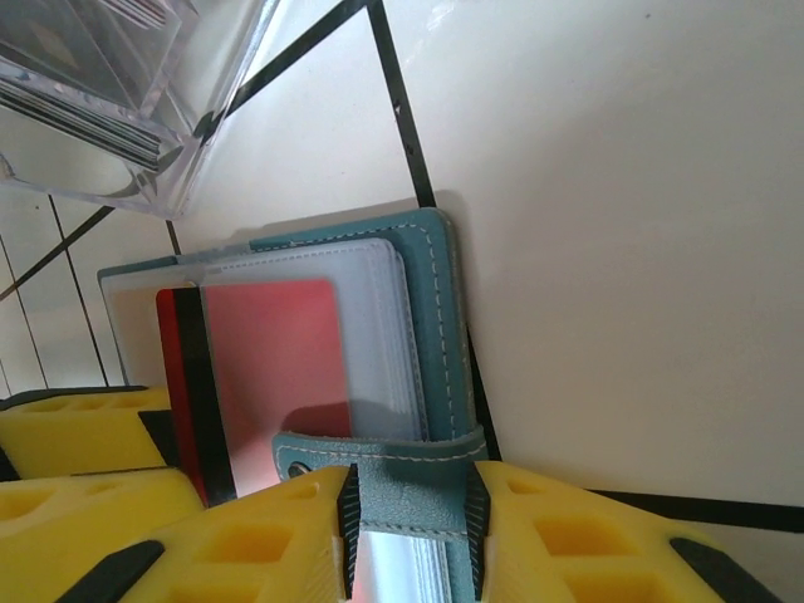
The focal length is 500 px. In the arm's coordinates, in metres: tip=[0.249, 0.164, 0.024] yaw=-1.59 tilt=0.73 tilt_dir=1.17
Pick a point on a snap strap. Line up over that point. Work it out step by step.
Snap strap: pixel (408, 471)
Spot straight below the gripper: (421, 483)
Error right in the picture ≈ -0.003 m
Error up in the picture ≈ 0.002 m
Picture right, in the arm's axes = (cos(yaw), sin(yaw)) = (cos(-1.59), sin(-1.59)) = (-0.019, -1.000)
Picture up, in the arm's axes = (-sin(yaw), cos(yaw)) = (1.000, -0.019)
Move = error right × picture right + error up × picture up = -0.003 × (-0.019, -1.000) + 0.002 × (1.000, -0.019) = (0.002, 0.003) m
New position = tip + move = (0.249, 0.164) + (0.002, 0.003) = (0.251, 0.167) m
Length of the move = √(0.002² + 0.003²) = 0.004 m
Lined up already (within 0.02 m)? 0.004 < 0.02, so yes
